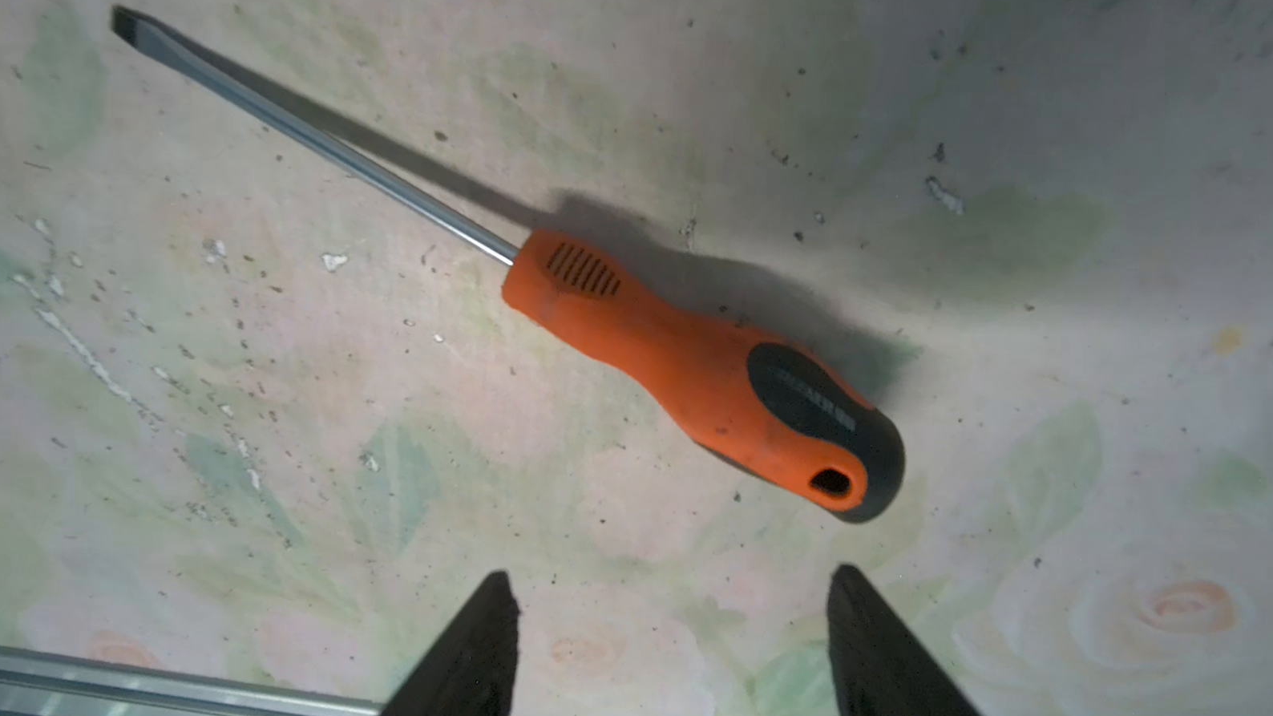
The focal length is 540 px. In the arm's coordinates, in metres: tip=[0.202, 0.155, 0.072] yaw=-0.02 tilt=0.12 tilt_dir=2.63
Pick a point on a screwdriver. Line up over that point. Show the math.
Screwdriver: pixel (682, 358)
Where the gripper would land: (682, 391)
Gap right in the picture ≈ 0.002 m
Gap up in the picture ≈ 0.024 m
Picture right, in the arm's axes = (cos(yaw), sin(yaw)) = (cos(-0.02), sin(-0.02)) = (1.000, -0.020)
Picture up, in the arm's axes = (-sin(yaw), cos(yaw)) = (0.020, 1.000)
Move = gap right × picture right + gap up × picture up = 0.002 × (1.000, -0.020) + 0.024 × (0.020, 1.000) = (0.002, 0.024) m
Target = tip + move = (0.202, 0.155) + (0.002, 0.024) = (0.204, 0.179) m
Length of the move = √(0.002² + 0.024²) = 0.024 m
Lined up to begin with (within 0.02 m)? 0.024 ≥ 0.02, so no
